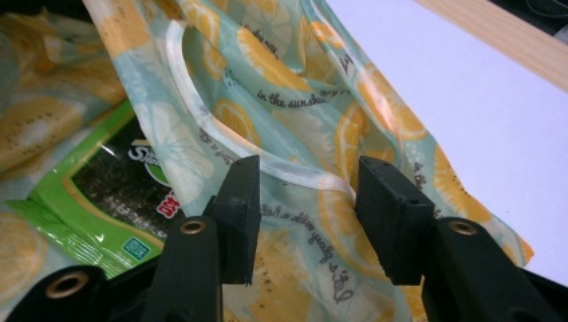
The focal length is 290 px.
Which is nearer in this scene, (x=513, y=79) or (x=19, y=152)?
(x=19, y=152)

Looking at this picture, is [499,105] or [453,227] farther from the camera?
[499,105]

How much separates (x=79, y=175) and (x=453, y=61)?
281 mm

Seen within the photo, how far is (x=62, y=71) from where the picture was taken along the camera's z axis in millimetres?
181

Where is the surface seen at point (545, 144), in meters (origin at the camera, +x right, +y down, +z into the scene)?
(0.188, -0.012, 0.207)

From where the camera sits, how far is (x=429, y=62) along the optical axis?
237 millimetres

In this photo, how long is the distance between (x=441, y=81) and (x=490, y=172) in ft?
0.26

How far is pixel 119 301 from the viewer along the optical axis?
6.0 cm

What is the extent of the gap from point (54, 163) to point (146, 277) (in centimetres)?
14.9

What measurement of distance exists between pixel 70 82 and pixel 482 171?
0.899ft

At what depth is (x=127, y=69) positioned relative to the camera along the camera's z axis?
9.2 cm

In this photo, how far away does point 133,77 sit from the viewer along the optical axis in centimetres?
9.1

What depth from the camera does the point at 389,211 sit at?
2.94 inches

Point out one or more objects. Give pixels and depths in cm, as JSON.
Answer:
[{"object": "packet", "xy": [101, 181], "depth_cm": 16.1}]

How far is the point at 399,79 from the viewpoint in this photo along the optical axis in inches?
8.96

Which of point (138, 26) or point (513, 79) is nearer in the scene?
point (138, 26)

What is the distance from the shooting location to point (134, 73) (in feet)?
0.30

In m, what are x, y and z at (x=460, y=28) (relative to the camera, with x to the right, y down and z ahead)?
(0.158, -0.118, 0.258)
